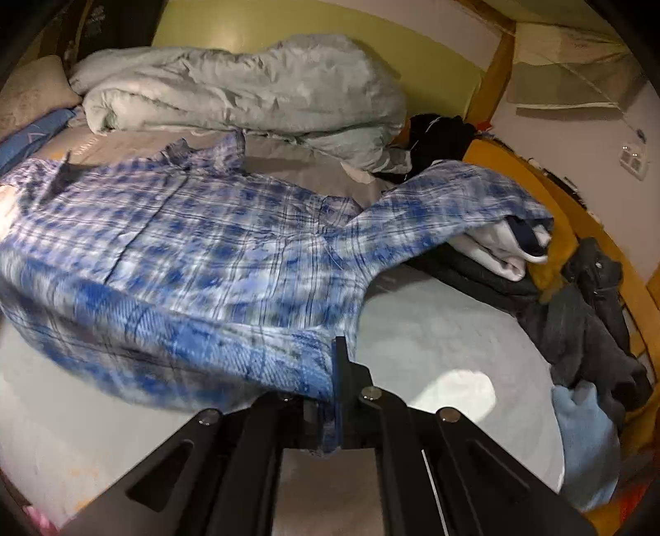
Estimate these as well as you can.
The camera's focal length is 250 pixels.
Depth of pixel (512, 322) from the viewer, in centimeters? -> 33.6 centimeters
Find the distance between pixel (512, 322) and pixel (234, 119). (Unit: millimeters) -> 763 millimeters
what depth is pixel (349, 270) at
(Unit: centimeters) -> 25.1 centimeters
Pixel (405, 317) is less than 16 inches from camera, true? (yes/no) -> yes
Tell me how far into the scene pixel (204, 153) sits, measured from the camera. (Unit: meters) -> 0.428 meters
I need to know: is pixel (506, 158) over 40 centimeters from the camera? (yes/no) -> yes
